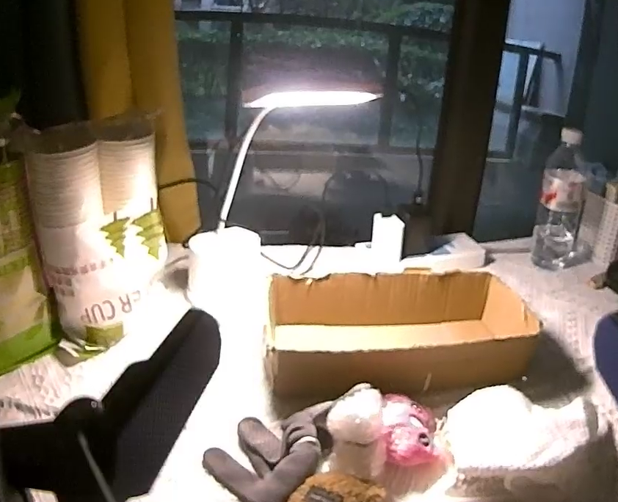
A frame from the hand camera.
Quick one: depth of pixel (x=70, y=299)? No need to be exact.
approximately 40 centimeters
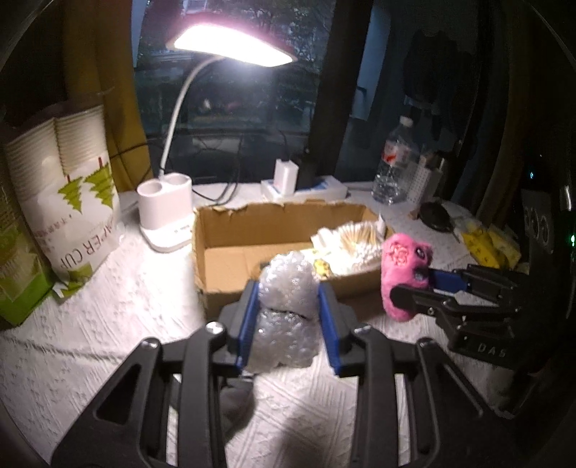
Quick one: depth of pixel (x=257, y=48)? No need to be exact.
approximately 15 centimeters
